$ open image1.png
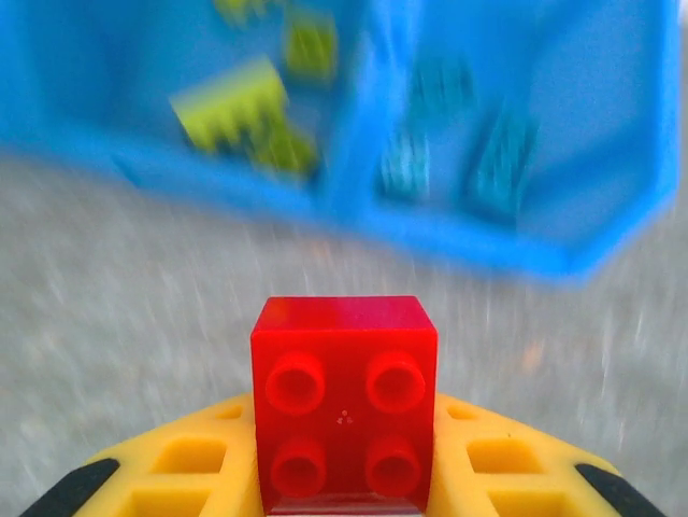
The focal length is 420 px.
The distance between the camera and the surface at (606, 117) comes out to 24 cm.
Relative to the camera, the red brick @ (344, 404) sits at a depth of 7 cm.
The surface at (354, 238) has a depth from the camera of 28 cm.
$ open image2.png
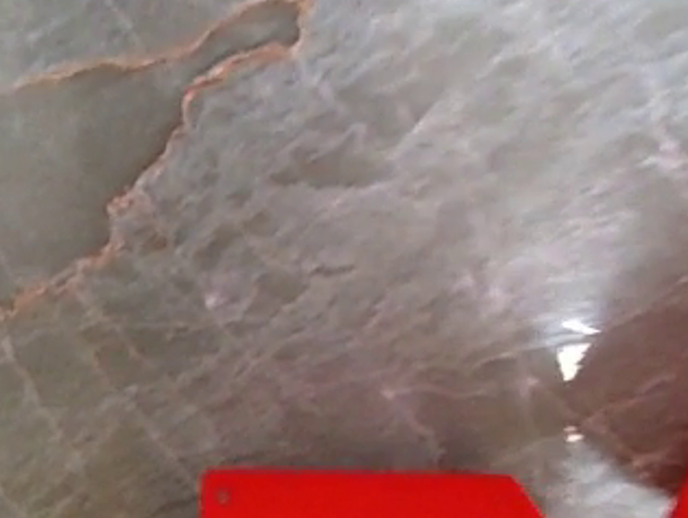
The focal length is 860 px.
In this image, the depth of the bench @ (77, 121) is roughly 8 cm.
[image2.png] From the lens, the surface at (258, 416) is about 9 cm away.
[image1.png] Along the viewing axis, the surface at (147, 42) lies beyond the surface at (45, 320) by 4 cm.
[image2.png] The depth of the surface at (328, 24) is 8 cm.
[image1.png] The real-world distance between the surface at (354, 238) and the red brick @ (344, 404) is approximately 22 cm.
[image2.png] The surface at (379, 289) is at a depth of 8 cm.
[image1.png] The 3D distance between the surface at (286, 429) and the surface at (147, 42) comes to 29 cm.
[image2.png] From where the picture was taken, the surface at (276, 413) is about 9 cm away.
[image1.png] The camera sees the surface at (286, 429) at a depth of 7 cm.
